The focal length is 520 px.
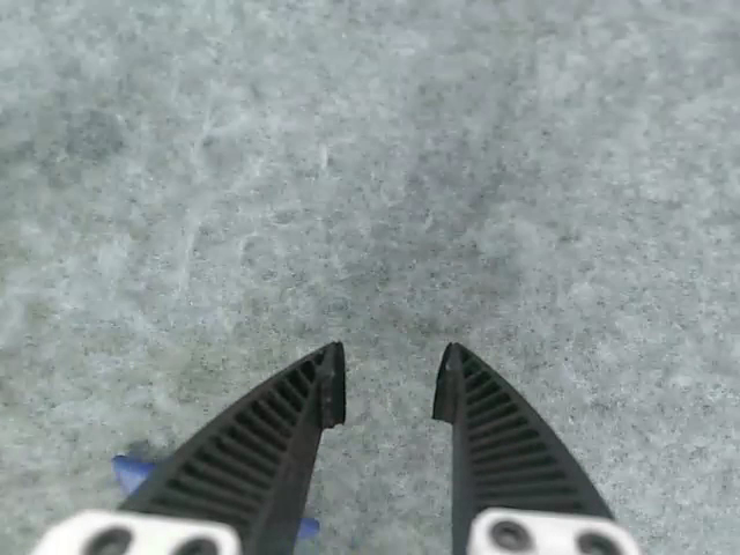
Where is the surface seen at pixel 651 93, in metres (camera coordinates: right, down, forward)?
(0.102, -0.069, 0.197)

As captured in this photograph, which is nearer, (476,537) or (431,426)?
(476,537)

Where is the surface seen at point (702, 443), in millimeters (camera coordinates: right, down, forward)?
(117, 60, 189)

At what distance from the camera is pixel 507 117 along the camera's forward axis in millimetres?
190

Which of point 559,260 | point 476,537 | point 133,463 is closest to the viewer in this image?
point 476,537

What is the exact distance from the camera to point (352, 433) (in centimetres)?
17.7

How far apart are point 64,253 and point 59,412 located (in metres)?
0.051

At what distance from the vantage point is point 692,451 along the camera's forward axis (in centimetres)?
18.9

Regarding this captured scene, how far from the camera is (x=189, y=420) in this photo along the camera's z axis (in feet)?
0.563

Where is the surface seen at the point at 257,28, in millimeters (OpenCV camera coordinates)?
(-43, -87, 183)

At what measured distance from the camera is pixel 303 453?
10.6 centimetres

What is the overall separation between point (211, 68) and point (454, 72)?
8.6 cm

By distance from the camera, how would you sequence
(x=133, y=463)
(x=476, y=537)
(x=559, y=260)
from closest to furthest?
(x=476, y=537) < (x=133, y=463) < (x=559, y=260)

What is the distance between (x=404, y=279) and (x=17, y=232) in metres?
0.128

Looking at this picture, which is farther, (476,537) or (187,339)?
(187,339)

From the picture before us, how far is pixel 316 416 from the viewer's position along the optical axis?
0.116 m

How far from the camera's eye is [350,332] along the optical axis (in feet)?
0.590

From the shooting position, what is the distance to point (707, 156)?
0.198 m

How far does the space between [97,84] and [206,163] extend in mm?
45

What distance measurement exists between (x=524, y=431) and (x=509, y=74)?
140mm

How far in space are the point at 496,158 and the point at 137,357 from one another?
14.1 centimetres

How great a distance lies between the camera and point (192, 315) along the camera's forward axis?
0.572 ft

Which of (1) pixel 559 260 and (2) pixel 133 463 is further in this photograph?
(1) pixel 559 260
